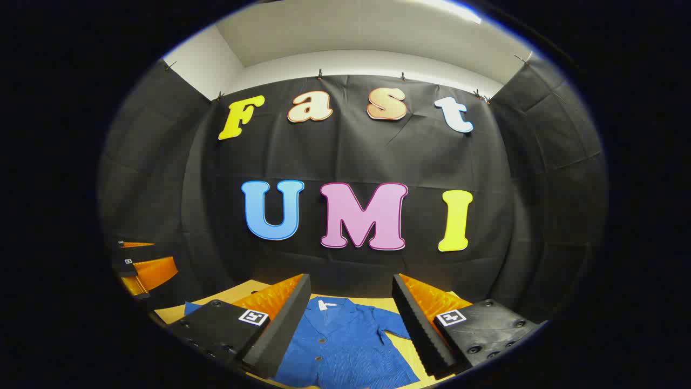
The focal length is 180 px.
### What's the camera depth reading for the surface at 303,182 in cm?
72.9

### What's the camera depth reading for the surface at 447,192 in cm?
66.6

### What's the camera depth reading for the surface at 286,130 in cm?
75.2

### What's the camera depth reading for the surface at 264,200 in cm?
73.9

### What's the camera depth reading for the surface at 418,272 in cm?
66.6

